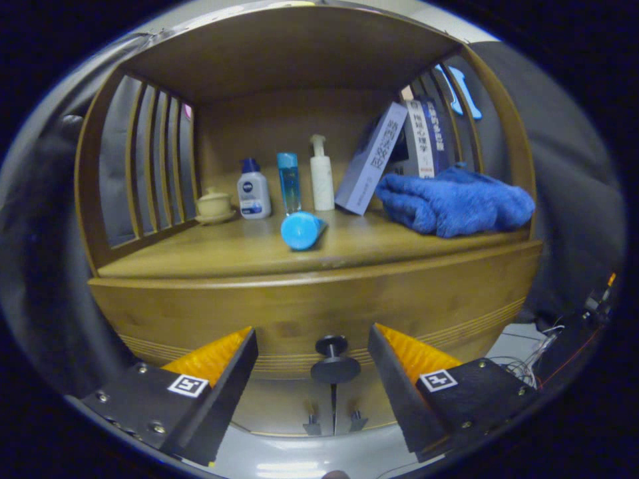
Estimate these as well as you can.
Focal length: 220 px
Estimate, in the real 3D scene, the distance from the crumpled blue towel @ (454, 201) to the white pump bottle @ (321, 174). Just about 30.6 cm.
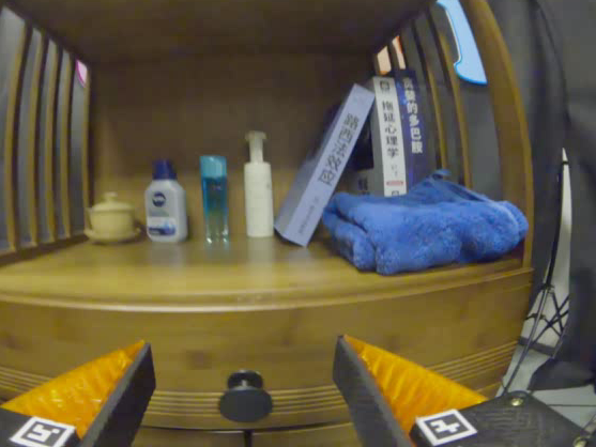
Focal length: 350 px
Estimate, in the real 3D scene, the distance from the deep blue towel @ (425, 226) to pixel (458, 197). Just about 11.4 cm.
